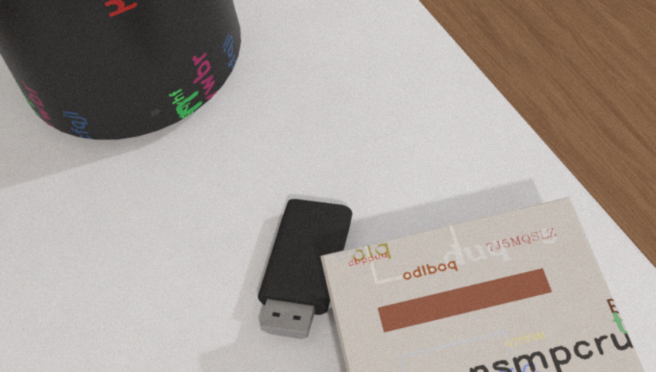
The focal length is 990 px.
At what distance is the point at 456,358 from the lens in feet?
0.797

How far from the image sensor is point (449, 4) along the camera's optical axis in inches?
57.81

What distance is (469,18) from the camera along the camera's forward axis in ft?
4.743

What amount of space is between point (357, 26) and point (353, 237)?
8.9 cm

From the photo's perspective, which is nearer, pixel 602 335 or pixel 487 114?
pixel 602 335

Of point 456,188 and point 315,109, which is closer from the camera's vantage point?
point 456,188

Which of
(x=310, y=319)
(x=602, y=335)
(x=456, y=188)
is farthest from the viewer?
(x=456, y=188)

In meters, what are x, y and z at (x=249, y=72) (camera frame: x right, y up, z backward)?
(-0.027, 0.040, -0.347)

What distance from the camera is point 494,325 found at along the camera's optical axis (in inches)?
9.72

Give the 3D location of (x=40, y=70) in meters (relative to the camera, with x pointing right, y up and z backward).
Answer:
(-0.088, 0.036, -0.306)

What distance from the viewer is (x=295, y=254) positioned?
0.292m

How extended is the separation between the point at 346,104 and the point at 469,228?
8.5 centimetres

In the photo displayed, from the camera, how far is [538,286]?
252mm

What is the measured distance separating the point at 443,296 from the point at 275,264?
59 millimetres

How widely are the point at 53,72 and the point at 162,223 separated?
57mm

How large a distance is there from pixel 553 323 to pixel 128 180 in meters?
0.150

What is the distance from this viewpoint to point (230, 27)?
33.4 cm

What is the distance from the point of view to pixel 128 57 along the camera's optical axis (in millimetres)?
301

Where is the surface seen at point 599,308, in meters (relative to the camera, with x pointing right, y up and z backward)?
(0.067, -0.030, -0.246)

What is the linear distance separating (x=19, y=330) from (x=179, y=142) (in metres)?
0.080

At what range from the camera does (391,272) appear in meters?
0.260

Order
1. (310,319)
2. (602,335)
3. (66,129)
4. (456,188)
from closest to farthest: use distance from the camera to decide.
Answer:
(602,335), (310,319), (456,188), (66,129)
